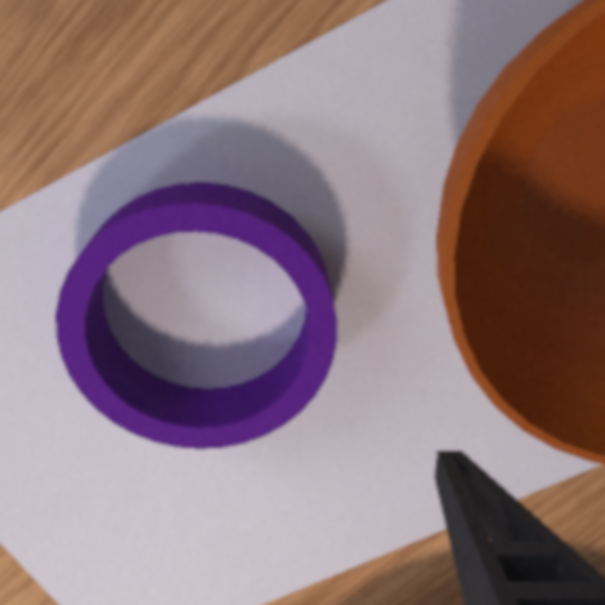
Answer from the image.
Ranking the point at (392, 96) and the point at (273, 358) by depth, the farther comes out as the point at (273, 358).
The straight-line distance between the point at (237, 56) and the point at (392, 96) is 0.053 m.
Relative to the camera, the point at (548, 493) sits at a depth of 0.282 m.
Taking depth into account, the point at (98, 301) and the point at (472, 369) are 0.131 m apart.
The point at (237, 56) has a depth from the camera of 0.189 m.
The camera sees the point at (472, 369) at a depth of 0.172 m.
